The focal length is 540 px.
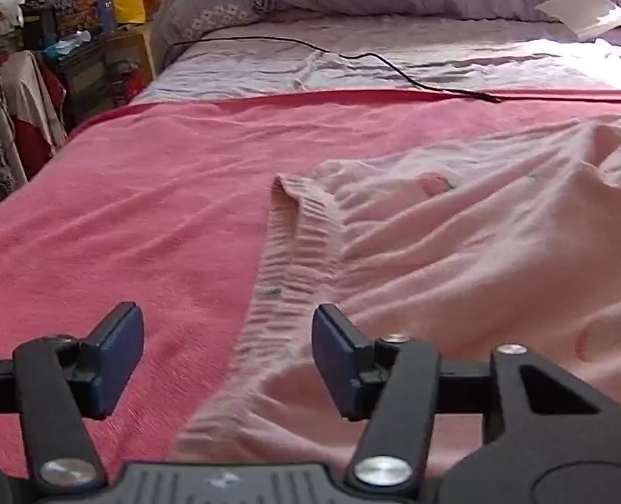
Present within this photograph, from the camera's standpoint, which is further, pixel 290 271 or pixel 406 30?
pixel 406 30

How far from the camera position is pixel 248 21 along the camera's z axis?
1020mm

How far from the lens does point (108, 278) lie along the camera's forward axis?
10.93 inches

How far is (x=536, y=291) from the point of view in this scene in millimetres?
218

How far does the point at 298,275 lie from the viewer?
0.26 metres

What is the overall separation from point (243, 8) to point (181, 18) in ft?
0.43

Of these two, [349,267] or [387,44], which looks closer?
[349,267]

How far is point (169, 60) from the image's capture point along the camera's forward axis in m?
1.00

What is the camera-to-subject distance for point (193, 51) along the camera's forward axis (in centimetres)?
87.8

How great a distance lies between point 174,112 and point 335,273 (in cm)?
34.5

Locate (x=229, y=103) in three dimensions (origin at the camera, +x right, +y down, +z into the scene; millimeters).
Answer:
(-85, -158, 550)

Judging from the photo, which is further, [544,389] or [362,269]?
[362,269]

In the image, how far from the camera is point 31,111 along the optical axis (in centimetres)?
148.3

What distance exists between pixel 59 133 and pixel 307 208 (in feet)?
5.28

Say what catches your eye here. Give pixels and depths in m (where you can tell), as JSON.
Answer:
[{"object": "red blanket", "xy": [119, 196], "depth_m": 0.358}, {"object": "black cable", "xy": [397, 69]}]

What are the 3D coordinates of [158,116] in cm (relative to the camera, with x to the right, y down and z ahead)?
(-15.2, -13.6, 51.2)

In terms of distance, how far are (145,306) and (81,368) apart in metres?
0.16

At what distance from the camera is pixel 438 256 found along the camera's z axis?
25.8 centimetres
